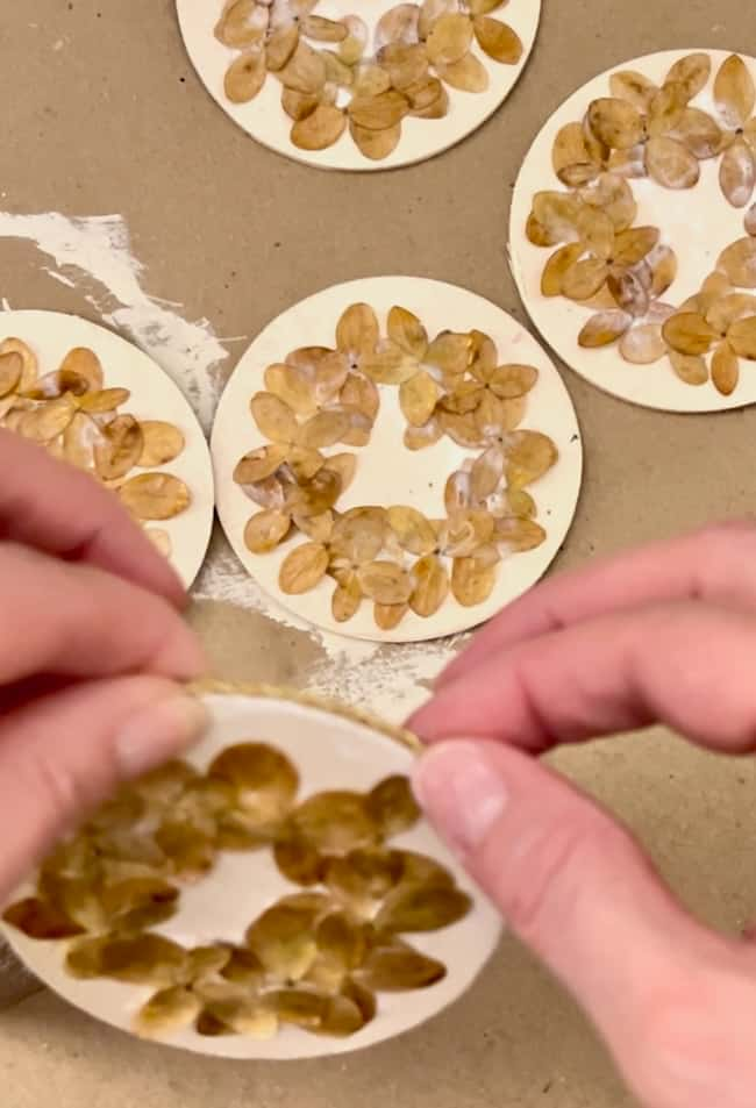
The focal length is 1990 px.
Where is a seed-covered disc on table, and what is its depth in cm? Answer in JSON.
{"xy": [397, 459], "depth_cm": 48.5}
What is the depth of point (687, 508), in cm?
49.1
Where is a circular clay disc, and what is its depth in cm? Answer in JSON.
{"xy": [392, 455], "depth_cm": 48.5}
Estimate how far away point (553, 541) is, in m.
0.479
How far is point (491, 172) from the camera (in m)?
0.507
